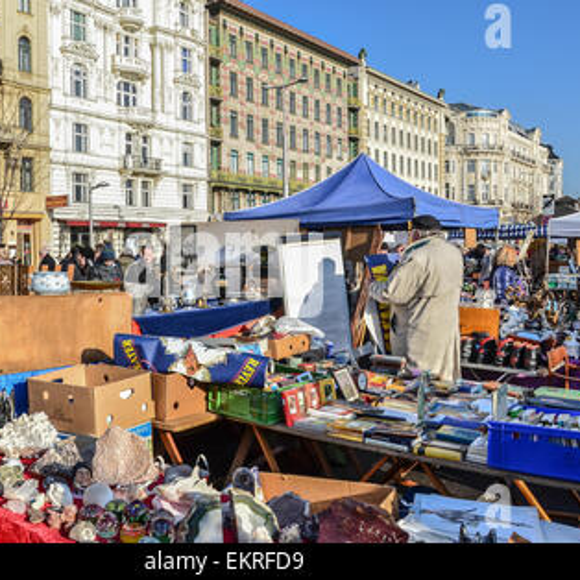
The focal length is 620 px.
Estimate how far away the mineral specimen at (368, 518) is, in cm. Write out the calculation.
Edges: (316, 533), (407, 533)
Physical span ≈ 33.5 cm
Span in pixels = 407 - 316 = 91 px
Depth = focal length × physical span / span in pixels = 620 × 33.5 / 91 = 228.2 cm
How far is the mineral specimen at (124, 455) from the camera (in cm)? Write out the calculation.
Edges: (91, 468), (156, 468)
Physical span ≈ 31.7 cm
Span in pixels = 156 - 91 = 65 px
Depth = focal length × physical span / span in pixels = 620 × 31.7 / 65 = 302.4 cm
